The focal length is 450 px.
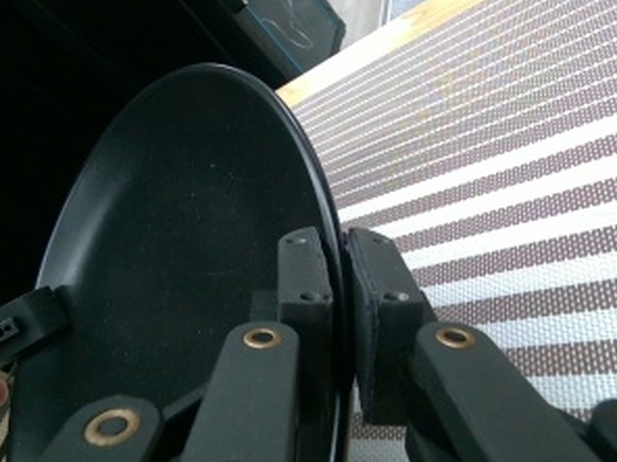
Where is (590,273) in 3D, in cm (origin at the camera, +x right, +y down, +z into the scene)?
(10.4, 1.6, 17.0)

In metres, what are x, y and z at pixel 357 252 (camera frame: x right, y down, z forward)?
(0.010, 0.005, 0.094)

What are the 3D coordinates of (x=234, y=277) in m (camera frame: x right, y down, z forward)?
(-0.028, 0.018, 0.168)

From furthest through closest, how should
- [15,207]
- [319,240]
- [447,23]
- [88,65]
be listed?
[88,65] → [15,207] → [447,23] → [319,240]

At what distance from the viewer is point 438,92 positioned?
29.0 centimetres

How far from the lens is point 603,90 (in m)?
0.213

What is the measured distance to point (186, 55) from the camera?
132.3 centimetres

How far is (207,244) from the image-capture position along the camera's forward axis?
182 millimetres

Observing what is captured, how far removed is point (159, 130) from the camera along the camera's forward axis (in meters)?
0.205

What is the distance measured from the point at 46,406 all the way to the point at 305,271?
18.5 centimetres

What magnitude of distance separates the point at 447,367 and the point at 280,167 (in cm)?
9.8

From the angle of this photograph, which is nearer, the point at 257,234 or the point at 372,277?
the point at 372,277

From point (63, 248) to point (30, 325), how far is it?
0.042 metres

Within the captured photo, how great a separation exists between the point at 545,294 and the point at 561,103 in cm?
10.4

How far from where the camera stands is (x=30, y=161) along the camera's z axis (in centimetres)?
117.5

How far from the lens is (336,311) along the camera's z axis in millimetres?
89

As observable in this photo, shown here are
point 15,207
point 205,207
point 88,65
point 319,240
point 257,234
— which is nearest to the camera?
point 319,240

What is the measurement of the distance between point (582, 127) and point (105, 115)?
140.4 cm

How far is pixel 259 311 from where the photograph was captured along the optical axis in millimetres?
86

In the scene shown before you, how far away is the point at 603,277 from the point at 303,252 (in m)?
0.131

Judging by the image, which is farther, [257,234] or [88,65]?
[88,65]

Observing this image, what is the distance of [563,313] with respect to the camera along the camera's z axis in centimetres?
16.8

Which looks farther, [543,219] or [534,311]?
[543,219]
